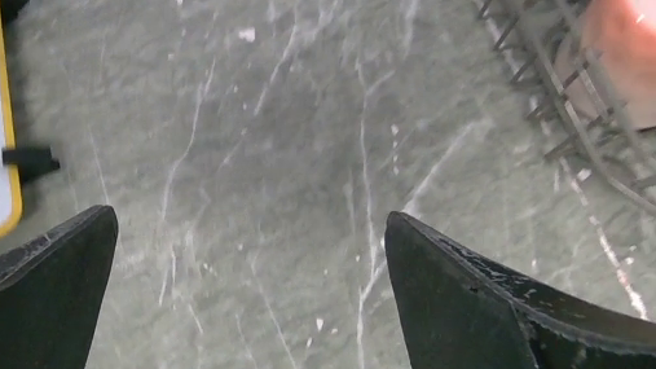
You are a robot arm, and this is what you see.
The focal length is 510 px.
Which vertical edge of the frame is not the closest one to the pale pink cup @ [626, 16], right or left? -> left
If the pale pink cup @ [626, 16] were slid sideways to the nearer side edge of the photo, which edge would it reach, left or right? -> right
